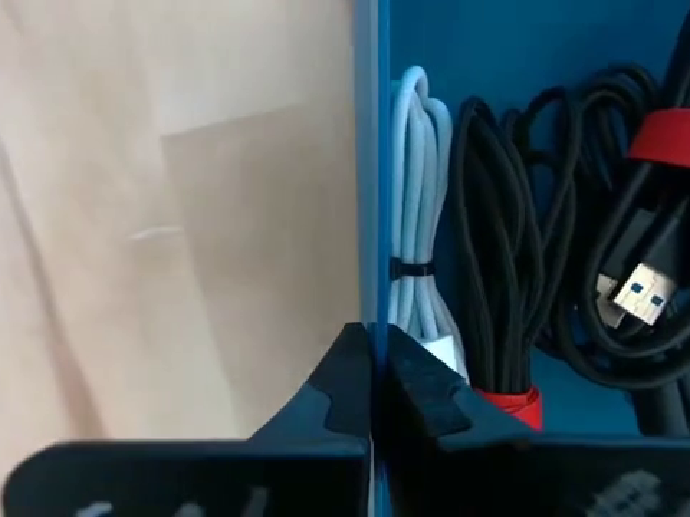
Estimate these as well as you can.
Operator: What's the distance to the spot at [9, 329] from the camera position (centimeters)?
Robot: About 14.3 cm from the camera.
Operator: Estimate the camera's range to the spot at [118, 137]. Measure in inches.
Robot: I'd estimate 5.5 in.
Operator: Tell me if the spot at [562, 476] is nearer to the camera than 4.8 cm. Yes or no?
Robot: Yes.
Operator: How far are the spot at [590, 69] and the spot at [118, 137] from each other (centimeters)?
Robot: About 14.6 cm, straight-line.
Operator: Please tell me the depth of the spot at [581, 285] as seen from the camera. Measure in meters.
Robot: It's roughly 0.127 m from the lens.
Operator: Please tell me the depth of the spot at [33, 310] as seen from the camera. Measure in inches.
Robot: About 5.6 in from the camera.
